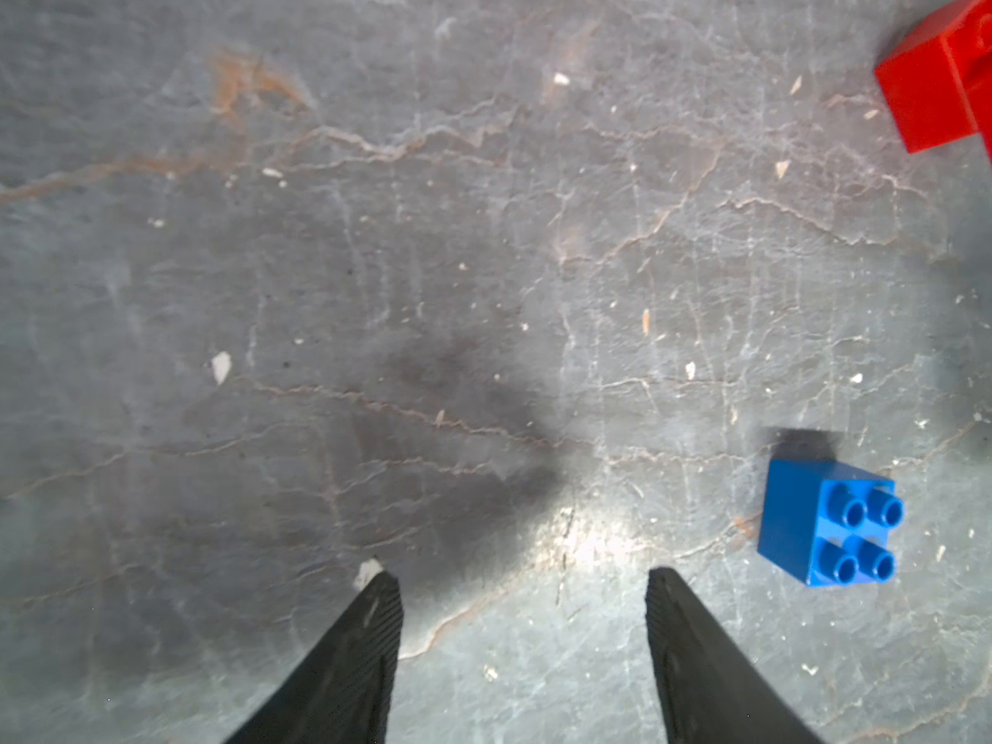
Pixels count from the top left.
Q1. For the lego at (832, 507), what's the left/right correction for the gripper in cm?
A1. It's 9.5 cm to the right.

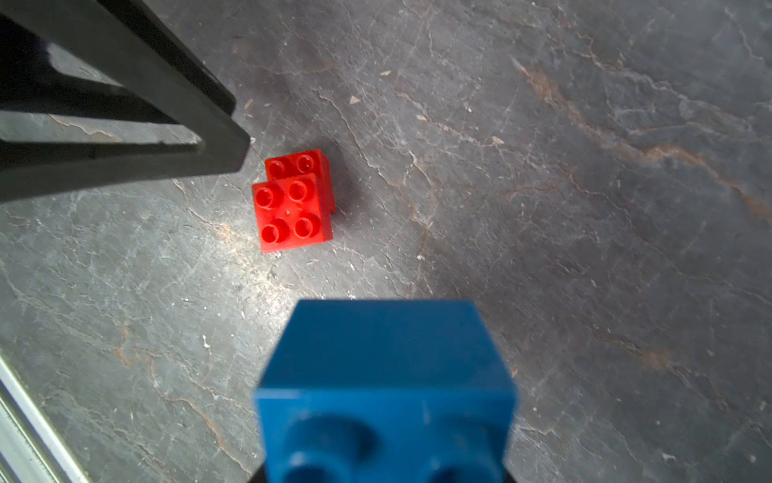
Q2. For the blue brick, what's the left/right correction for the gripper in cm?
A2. It's 1.0 cm to the right.

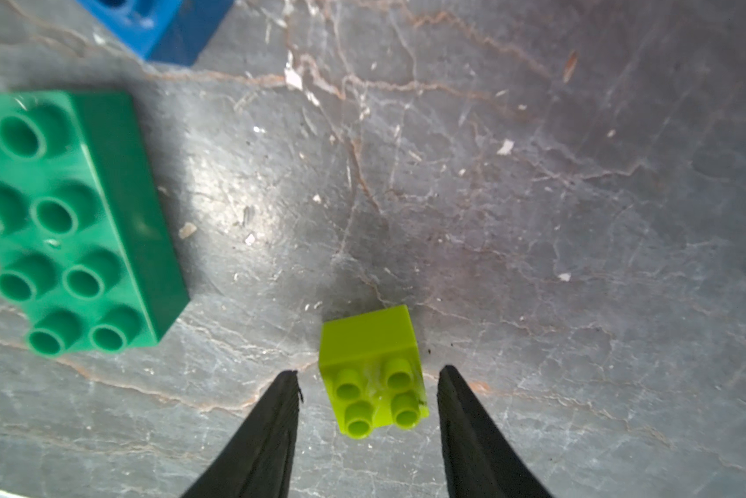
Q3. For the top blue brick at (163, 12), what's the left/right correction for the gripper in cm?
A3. It's 4.0 cm to the left.

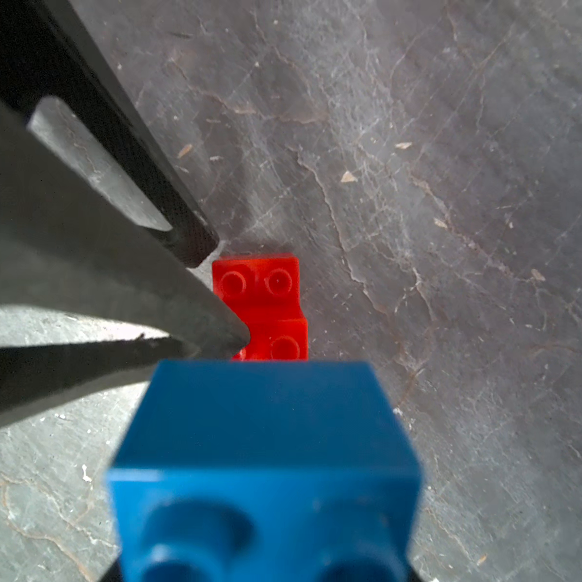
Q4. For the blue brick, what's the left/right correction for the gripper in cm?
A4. It's 0.3 cm to the right.

